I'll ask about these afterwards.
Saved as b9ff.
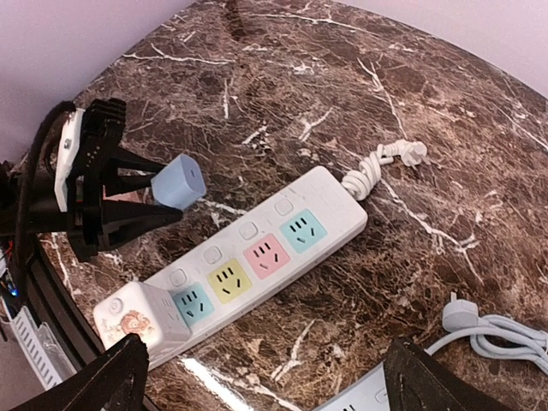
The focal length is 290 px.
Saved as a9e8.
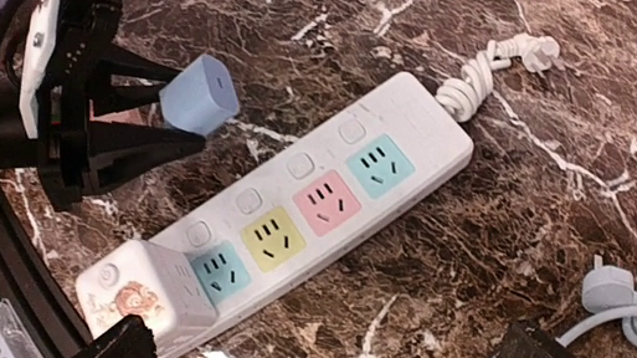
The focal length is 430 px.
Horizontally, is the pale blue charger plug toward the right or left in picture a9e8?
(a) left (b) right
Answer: a
